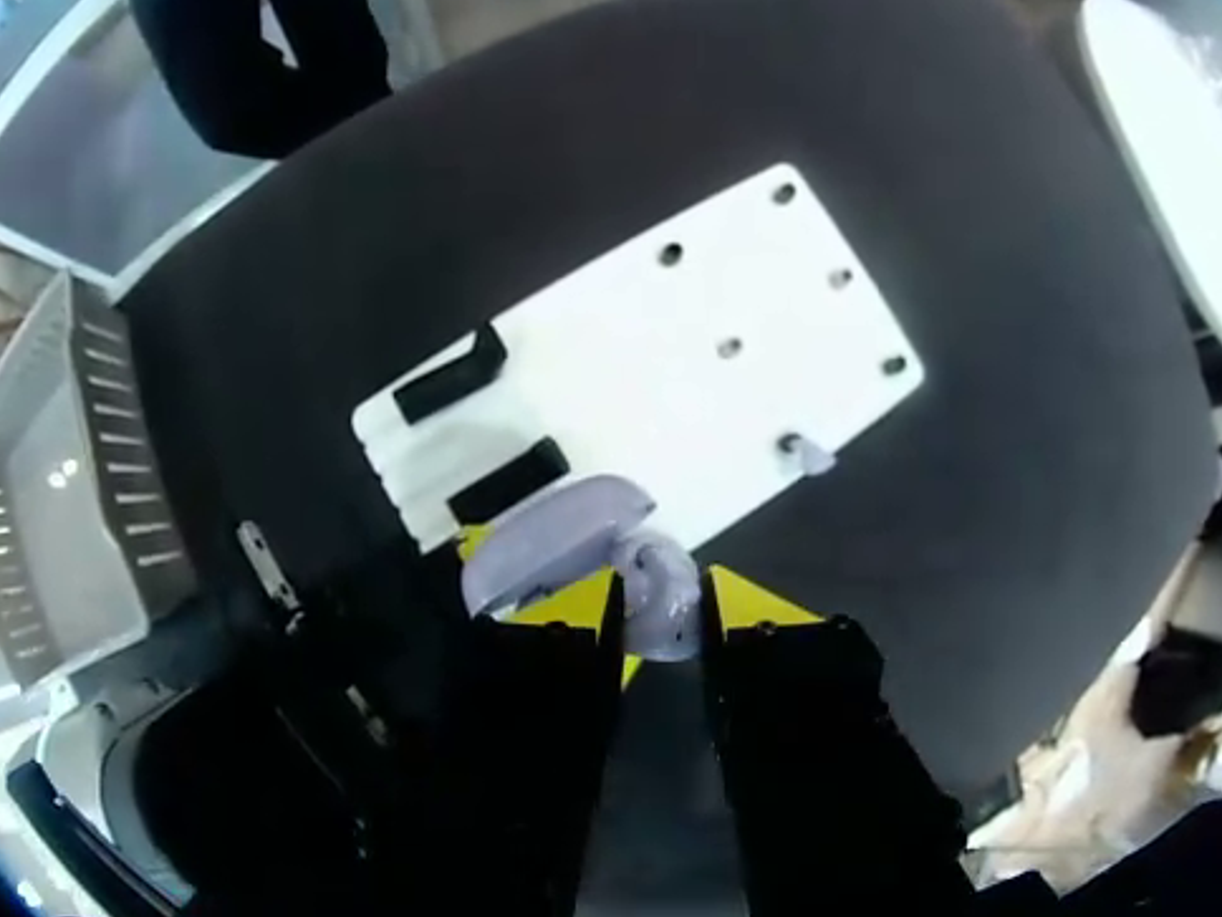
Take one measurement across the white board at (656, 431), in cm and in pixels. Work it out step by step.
True size ~ 15.8 cm
Edges: (565, 276), (716, 533)
Apparent size = sqrt((716 - 565)**2 + (533 - 276)**2) = 298 px
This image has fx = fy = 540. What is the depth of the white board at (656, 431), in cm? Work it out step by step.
Depth = focal length * true size / apparent size = 540 * 15.8 / 298 = 28.6 cm
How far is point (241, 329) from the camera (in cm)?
24.7
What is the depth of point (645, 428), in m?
0.27
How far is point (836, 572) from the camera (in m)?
0.28
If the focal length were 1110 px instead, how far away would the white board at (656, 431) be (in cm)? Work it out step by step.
Depth = focal length * true size / apparent size = 1110 * 15.8 / 298 = 58.9 cm
